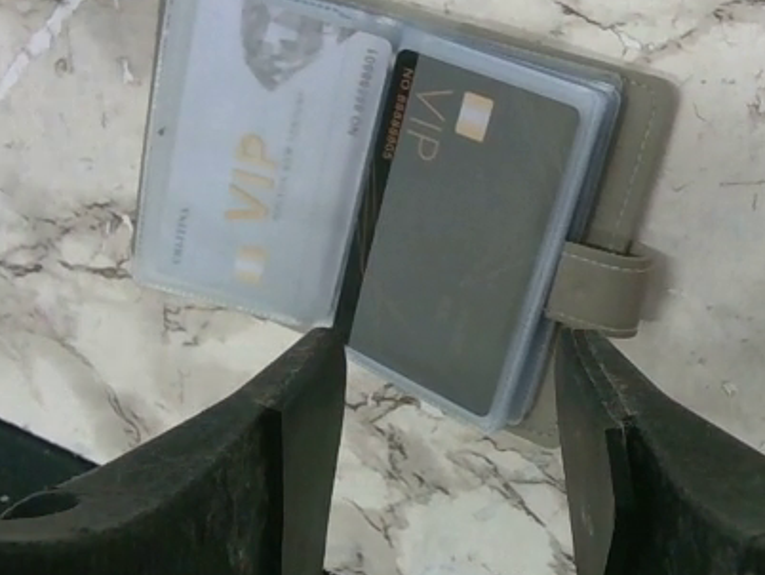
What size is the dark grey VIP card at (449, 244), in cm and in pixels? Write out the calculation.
Physical span ≈ 8.3 cm
Opposite edges: (416, 380), (491, 79)
Span in the image = √((491 − 416)² + (380 − 79)²) = 310 px
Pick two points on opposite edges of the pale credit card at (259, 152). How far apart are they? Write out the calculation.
Physical span ≈ 6.3 cm
Opposite edges: (149, 127), (362, 176)
Span in the image = √((362 − 149)² + (176 − 127)²) = 219 px
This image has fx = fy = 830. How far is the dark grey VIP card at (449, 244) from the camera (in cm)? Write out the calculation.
Depth = focal length × physical span / span in the image = 830 × 8.3 / 310 = 22.2 cm
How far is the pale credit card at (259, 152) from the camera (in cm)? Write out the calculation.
Depth = focal length × physical span / span in the image = 830 × 6.3 / 219 = 23.9 cm
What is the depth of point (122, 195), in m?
0.281
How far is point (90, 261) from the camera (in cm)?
29.4
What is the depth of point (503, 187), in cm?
20.7
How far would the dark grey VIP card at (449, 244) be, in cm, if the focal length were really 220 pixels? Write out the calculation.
Depth = focal length × physical span / span in the image = 220 × 8.3 / 310 = 5.9 cm
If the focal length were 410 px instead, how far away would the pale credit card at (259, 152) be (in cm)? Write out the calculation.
Depth = focal length × physical span / span in the image = 410 × 6.3 / 219 = 11.8 cm
